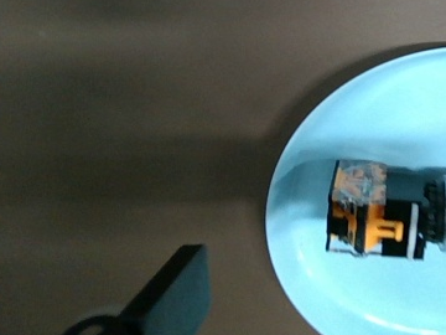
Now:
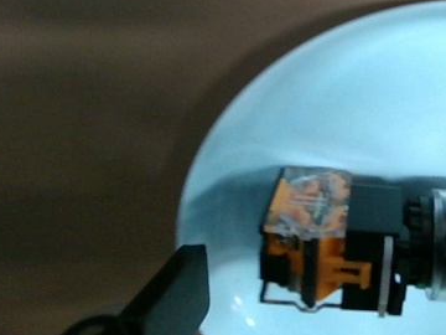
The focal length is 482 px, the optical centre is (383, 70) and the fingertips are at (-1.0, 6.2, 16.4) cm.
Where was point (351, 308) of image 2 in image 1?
[388, 255]
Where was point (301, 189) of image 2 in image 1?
[352, 174]
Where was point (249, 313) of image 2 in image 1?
[310, 265]
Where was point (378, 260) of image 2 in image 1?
[407, 221]
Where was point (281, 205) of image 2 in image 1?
[340, 183]
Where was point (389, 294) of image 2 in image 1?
[415, 245]
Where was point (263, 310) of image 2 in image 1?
[326, 258]
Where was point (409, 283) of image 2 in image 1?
[428, 239]
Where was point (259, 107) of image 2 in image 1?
[323, 117]
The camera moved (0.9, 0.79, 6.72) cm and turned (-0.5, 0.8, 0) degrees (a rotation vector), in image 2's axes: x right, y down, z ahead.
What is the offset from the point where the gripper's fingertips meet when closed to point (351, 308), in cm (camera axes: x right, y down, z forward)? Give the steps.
Match in image 1: (388, 255)
Lens distortion: small
Without the rotation = (388, 255) rotated by (0.5, -0.8, 0) degrees = (381, 250)
Disparity in y = 250 − 308 = -58 px
Pixels from centre = 250 − 70 = 180 px
Depth = (focal length × move down − pixels from centre × move ahead) ÷ disparity = (482 × 0.79 − 180 × 6.72) ÷ (-58) = (380.78 − 1209.6) ÷ (-58) = -828.82 ÷ (-58) = 14.3 cm
Right of the camera = (x − centre x) × depth ÷ focal length = (351 − 383) × 14.3 ÷ 482 = -0.9 cm
Down from the camera = (y − centre y) × depth ÷ focal length = (308 − 70) × 14.3 ÷ 482 = 7.1 cm
From the fingertips = (right, down, depth) − fingertips = (-0.9, 7.1, 14.3) − (-1.0, 6.2, 16.4) = (0.1, 0.9, -2.1) cm
Would closing now pinch that exact spot? yes
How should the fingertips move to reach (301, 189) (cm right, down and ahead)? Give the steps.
Match in image 1: (352, 174)
Lens distortion: small
Without the rotation = (352, 174) rotated by (0.5, -0.8, 0) degrees = (345, 170)
Disparity in x = 345 − 301 = 44 px
Pixels from centre = 345 − 383 = -38 px
Depth = (focal length × move right − pixels from centre × move ahead) ÷ disparity = (482 × 0.9 − (-38) × 6.72) ÷ 44 = (433.8 − (-255.36)) ÷ 44 = 689.16 ÷ 44 = 15.7 cm
Right of the camera = (x − centre x) × depth ÷ focal length = (301 − 383) × 15.7 ÷ 482 = -2.7 cm
Down from the camera = (y − centre y) × depth ÷ focal length = (189 − 70) × 15.7 ÷ 482 = 3.9 cm
From the fingertips = (right, down, depth) − fingertips = (-2.7, 3.9, 15.7) − (-1.0, 6.2, 16.4) = (-1.7, -2.3, -0.7) cm
Would closing now pinch that exact spot? no
